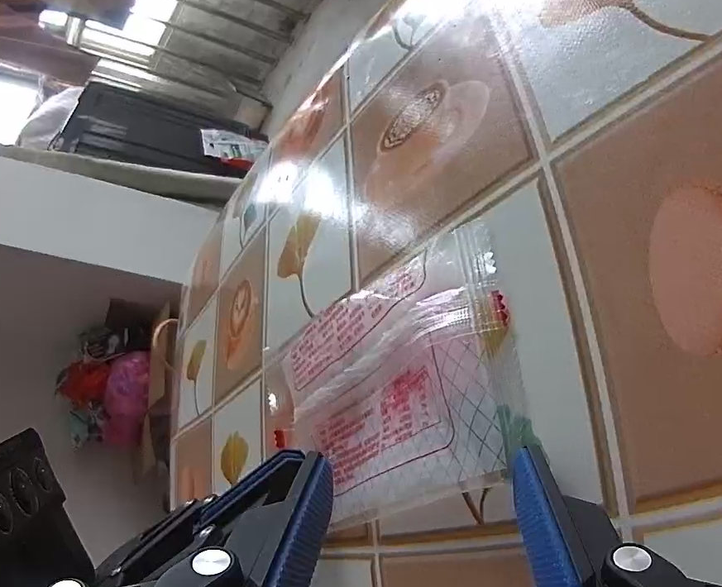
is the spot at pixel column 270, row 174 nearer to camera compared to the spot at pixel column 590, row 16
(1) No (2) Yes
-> 1
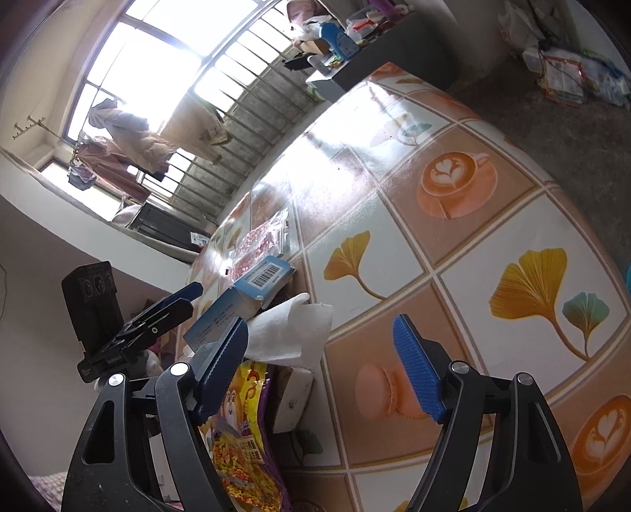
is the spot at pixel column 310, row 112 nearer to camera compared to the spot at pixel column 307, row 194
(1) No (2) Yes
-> 1
